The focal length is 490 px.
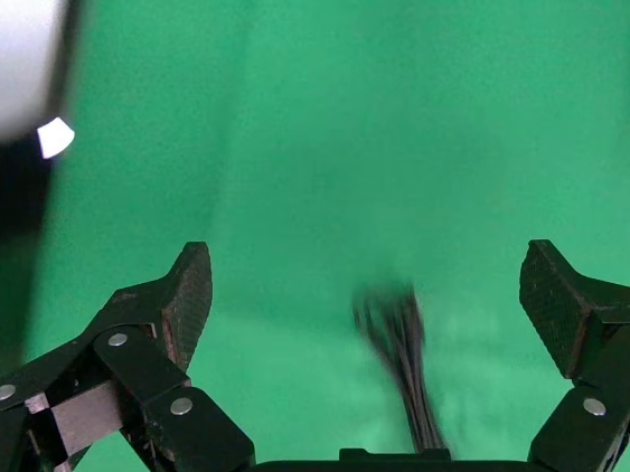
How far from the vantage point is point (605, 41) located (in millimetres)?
305

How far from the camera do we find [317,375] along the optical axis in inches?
12.10

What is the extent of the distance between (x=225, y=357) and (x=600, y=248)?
0.842 feet

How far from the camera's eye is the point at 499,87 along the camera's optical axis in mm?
303

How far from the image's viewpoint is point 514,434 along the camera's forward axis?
1.069 ft

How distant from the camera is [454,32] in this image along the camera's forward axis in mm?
296

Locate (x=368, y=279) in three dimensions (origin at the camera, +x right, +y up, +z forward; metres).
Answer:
(0.034, -0.027, 0.306)

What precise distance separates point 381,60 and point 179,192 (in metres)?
0.14

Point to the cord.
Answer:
(403, 351)

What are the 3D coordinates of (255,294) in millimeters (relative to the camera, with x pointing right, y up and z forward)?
(-36, -36, 300)

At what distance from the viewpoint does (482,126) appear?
0.30 meters

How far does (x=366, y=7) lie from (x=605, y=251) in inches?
8.82

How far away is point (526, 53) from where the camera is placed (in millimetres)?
302

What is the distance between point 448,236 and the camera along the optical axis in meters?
0.31

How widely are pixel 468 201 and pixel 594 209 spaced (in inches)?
3.53
